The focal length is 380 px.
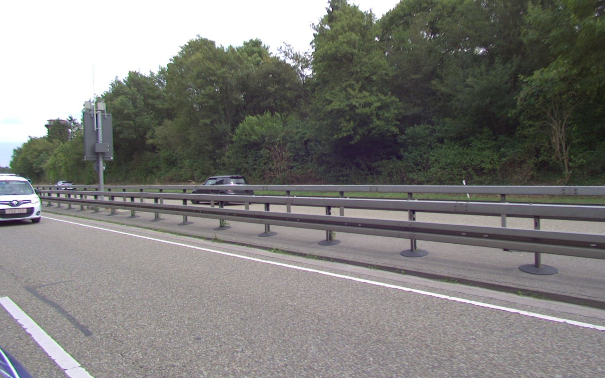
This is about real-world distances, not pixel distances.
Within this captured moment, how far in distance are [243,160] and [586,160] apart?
91.3 ft

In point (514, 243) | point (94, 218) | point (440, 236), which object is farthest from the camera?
point (94, 218)

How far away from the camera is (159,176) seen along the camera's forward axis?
5198cm

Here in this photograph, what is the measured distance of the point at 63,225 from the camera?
47.3 ft

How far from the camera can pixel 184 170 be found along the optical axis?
47.8m

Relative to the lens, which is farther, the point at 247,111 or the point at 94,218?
the point at 247,111

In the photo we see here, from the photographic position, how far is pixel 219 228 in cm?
1132

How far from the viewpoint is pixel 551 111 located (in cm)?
2230

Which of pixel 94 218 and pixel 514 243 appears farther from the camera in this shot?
pixel 94 218

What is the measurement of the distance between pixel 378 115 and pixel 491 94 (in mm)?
7668

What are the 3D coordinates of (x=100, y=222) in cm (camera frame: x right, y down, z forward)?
(-782, 127, 1503)

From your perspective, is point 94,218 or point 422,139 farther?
point 422,139

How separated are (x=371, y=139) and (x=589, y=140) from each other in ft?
41.4

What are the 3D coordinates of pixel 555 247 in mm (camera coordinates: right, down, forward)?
(3414, 772, 5076)

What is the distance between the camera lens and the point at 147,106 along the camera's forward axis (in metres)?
60.0

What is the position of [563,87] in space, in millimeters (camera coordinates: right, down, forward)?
(12997, -4876, 18437)

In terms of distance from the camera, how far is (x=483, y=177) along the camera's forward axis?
74.6 feet

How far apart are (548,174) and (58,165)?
87507mm

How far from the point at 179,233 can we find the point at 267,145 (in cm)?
2448

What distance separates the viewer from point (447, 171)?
23.1m

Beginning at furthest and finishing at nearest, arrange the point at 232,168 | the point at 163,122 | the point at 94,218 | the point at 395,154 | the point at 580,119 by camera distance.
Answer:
the point at 163,122 > the point at 232,168 > the point at 395,154 > the point at 580,119 > the point at 94,218

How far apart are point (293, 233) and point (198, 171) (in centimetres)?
3788

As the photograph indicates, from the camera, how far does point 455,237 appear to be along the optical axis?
6.02 m
